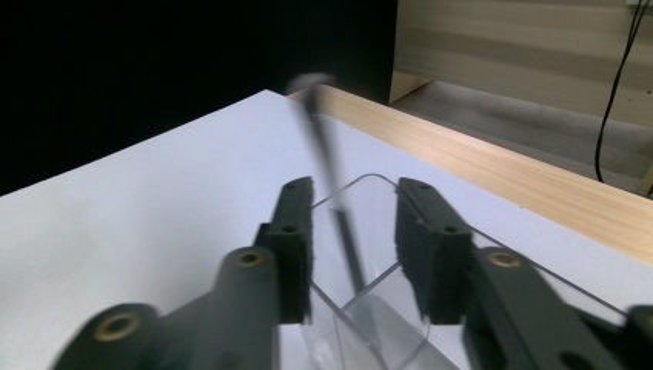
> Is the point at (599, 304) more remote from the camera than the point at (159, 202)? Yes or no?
no
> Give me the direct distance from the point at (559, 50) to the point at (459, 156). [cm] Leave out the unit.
104.1
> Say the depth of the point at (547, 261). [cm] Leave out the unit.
22.2
